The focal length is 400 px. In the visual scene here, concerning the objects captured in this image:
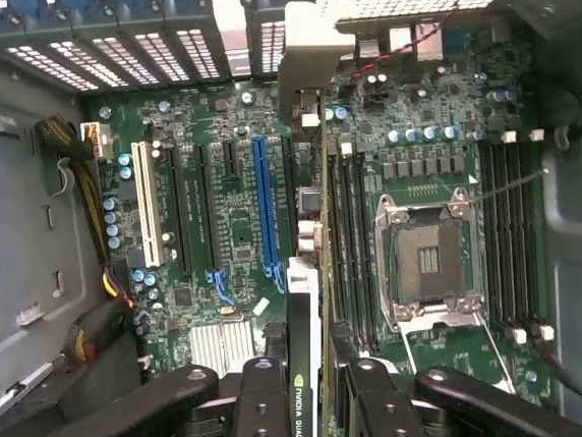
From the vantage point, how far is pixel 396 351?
30.1 cm

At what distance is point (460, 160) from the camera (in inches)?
11.35

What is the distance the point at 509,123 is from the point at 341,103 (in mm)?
123

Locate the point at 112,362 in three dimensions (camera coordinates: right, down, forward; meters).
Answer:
(-0.110, 0.088, 0.243)

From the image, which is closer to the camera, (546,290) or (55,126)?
(55,126)

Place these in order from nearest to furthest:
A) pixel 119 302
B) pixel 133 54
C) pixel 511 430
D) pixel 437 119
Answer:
pixel 511 430 < pixel 133 54 < pixel 119 302 < pixel 437 119

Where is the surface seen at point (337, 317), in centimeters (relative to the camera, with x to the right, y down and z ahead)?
(3.4, 7.2, 29.5)

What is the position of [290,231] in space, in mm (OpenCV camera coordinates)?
(0, 9, 288)

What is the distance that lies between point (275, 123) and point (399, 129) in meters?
0.090

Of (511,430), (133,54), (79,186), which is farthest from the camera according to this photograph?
(79,186)

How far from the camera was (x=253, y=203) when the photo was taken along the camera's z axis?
0.945 feet

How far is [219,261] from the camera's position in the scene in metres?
0.287

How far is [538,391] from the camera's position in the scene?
31.2 centimetres

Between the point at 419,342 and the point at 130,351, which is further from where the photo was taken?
the point at 419,342

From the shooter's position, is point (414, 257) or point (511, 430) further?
point (414, 257)

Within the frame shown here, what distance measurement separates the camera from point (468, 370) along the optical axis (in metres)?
0.307

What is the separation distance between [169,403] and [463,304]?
0.262 metres

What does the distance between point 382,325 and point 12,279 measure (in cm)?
23.6

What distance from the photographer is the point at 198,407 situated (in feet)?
0.306

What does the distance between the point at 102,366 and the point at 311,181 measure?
0.178 m

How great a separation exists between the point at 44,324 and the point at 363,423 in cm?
19.6

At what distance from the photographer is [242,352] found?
29.0 centimetres

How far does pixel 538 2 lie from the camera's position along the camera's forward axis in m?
0.224
